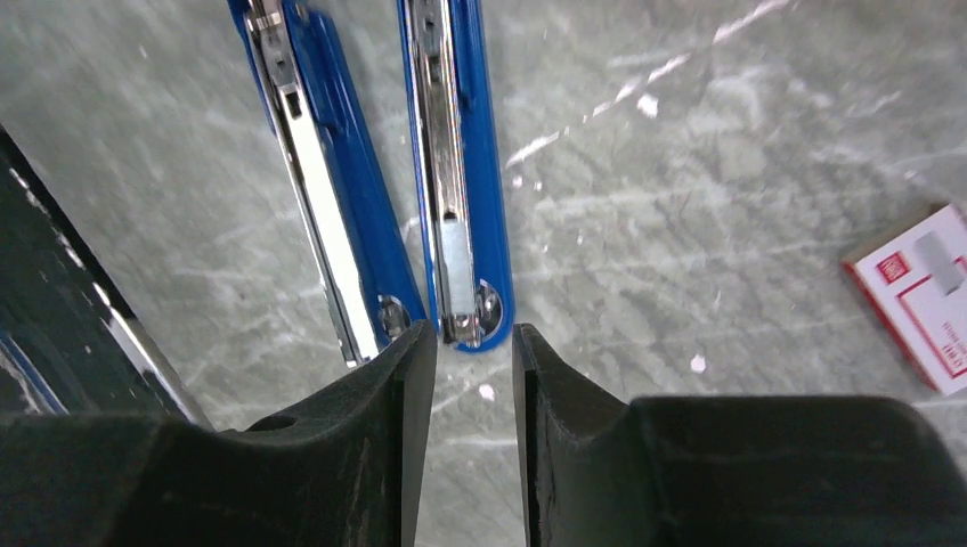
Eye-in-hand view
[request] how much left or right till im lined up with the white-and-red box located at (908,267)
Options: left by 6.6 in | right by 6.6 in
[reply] right by 6.6 in
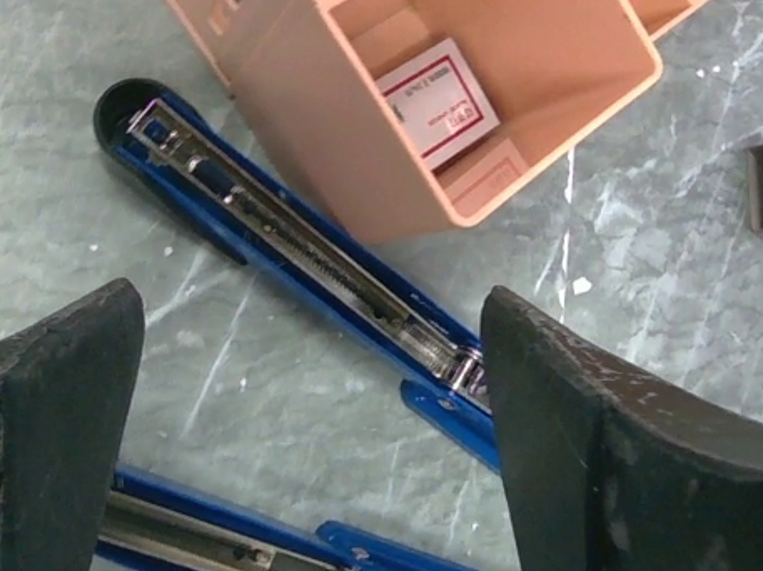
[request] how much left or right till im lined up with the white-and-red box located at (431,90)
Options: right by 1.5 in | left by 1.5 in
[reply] right by 1.5 in
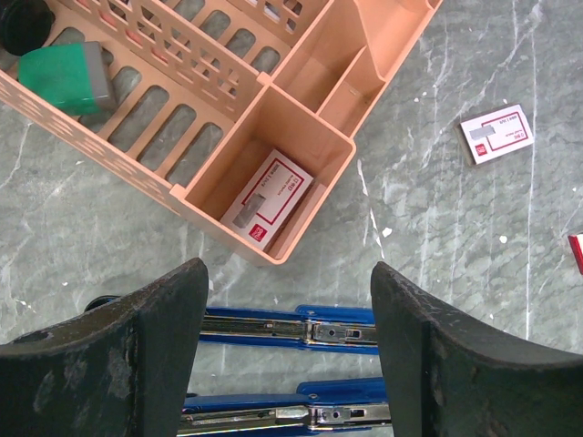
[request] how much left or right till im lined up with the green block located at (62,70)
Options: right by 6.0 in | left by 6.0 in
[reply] left by 6.0 in
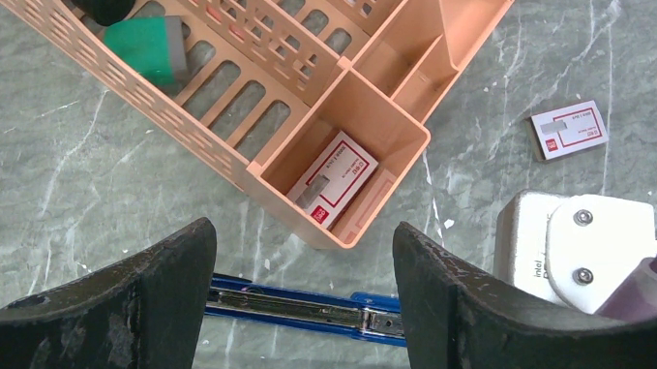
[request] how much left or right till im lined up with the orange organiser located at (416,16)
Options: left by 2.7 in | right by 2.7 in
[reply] right by 2.7 in
